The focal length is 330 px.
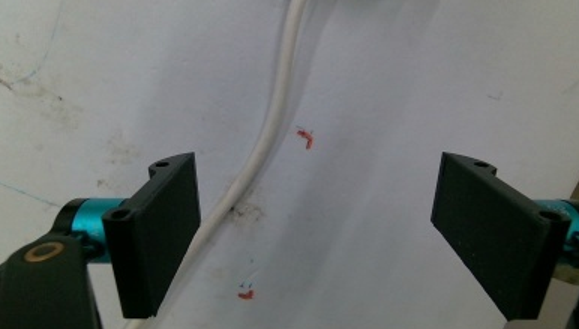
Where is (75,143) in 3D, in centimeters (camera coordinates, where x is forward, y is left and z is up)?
(18.3, 12.2, 1.2)

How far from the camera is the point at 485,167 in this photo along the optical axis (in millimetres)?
94

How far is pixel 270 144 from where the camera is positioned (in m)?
0.176

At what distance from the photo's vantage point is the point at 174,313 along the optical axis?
188mm

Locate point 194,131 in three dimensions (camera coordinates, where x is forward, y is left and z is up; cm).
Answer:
(17.9, 5.3, 1.8)

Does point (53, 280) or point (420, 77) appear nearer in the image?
point (53, 280)

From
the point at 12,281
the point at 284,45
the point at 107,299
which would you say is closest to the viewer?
the point at 12,281

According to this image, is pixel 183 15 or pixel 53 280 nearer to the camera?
pixel 53 280

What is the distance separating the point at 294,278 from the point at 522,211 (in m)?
0.134

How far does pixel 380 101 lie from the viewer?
17.4 centimetres

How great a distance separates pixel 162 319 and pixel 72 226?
0.137m

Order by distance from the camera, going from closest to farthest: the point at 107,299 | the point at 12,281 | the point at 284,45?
the point at 12,281
the point at 284,45
the point at 107,299

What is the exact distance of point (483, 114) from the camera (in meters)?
0.173

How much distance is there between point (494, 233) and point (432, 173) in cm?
10.0

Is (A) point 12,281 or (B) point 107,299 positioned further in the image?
(B) point 107,299

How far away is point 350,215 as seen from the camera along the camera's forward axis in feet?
0.589

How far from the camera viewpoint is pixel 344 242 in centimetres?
18.1

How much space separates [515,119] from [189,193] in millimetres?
170

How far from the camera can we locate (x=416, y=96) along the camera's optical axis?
0.173 meters

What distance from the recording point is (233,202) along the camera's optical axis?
17.8cm

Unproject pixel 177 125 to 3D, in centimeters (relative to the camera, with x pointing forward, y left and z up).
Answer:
(17.9, 6.2, 2.2)

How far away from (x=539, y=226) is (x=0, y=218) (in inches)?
9.99

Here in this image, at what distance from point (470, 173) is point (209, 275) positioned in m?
0.148
